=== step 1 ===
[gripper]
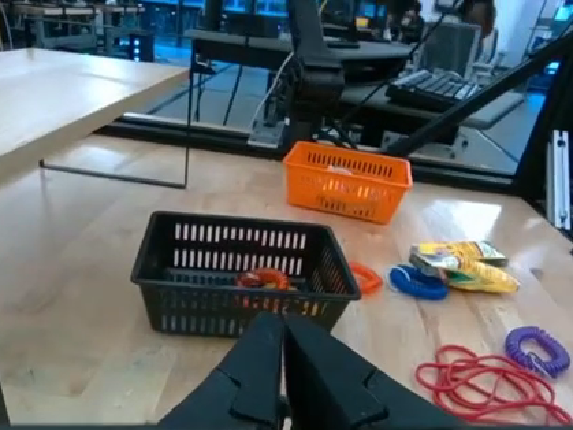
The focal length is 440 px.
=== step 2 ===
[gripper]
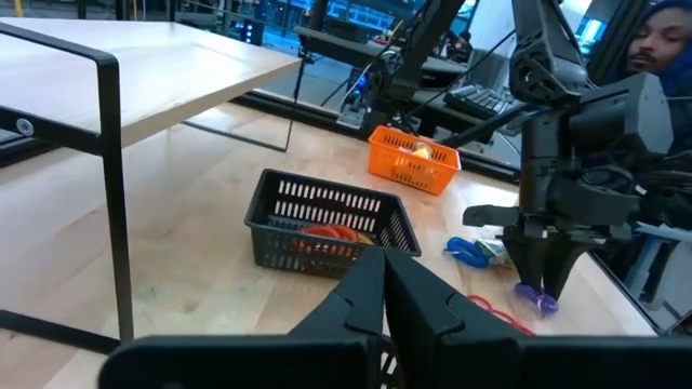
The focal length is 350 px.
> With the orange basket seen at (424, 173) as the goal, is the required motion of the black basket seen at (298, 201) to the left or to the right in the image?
right
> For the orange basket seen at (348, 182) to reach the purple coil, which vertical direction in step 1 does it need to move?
down
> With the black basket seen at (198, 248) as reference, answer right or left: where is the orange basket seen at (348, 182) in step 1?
right
